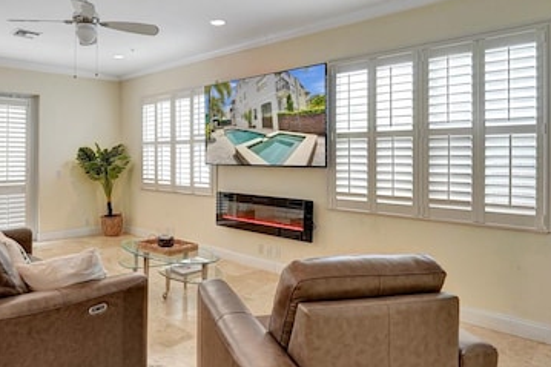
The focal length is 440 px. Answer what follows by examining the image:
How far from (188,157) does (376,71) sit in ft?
9.86

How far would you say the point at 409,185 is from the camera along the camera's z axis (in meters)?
4.18

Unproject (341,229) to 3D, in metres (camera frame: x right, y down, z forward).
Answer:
(0.64, 0.45, 4.67)

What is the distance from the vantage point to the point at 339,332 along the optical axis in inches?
61.7

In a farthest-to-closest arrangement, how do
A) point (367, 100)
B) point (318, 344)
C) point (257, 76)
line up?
point (257, 76)
point (367, 100)
point (318, 344)

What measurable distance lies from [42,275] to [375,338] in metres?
1.62

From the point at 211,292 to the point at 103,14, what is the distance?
3179mm

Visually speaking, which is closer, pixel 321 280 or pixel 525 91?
pixel 321 280

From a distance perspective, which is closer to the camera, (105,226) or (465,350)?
(465,350)

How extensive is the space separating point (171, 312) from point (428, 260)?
2.62m

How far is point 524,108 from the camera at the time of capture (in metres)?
3.57

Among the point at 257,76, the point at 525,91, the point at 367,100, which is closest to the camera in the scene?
the point at 525,91

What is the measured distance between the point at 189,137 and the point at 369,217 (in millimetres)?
2894

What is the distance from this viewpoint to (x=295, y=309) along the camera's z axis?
1618mm

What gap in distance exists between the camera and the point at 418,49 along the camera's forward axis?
4.04m

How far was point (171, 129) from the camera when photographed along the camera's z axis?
6.44 metres

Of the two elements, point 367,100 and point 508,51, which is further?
point 367,100

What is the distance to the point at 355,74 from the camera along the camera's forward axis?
14.7ft

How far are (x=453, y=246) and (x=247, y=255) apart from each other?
2.37m

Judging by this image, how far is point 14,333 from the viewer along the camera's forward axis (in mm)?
1909

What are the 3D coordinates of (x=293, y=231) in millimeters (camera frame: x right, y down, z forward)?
(173, 508, 4953)

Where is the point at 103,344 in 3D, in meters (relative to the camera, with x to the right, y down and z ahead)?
(-0.91, 0.84, 2.27)

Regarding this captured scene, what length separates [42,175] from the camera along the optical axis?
6.40 meters
